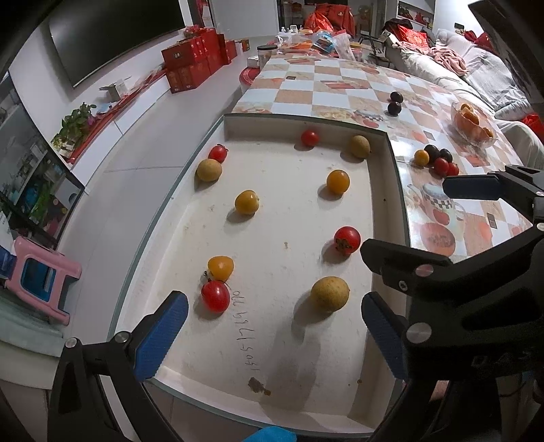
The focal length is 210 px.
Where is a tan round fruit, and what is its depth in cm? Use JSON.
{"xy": [329, 293], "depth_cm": 13.4}
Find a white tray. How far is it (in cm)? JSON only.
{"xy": [329, 381], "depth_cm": 11.9}
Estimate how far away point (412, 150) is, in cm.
23.9
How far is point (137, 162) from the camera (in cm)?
114.7
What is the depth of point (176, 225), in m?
0.19
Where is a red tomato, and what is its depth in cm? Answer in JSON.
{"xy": [346, 237], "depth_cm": 15.4}
